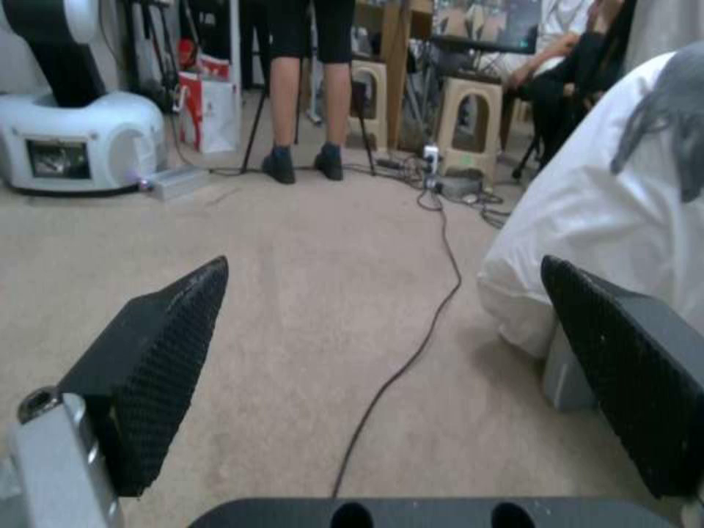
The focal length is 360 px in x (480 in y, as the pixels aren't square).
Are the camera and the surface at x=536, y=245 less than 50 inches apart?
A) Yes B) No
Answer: A
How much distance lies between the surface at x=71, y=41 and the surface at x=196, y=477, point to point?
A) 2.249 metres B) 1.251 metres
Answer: B
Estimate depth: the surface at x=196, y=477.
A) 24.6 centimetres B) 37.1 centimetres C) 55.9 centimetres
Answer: C
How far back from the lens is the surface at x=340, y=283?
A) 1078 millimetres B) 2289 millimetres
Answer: A
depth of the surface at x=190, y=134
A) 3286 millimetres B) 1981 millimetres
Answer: B
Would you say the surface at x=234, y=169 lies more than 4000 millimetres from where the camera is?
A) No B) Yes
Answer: A
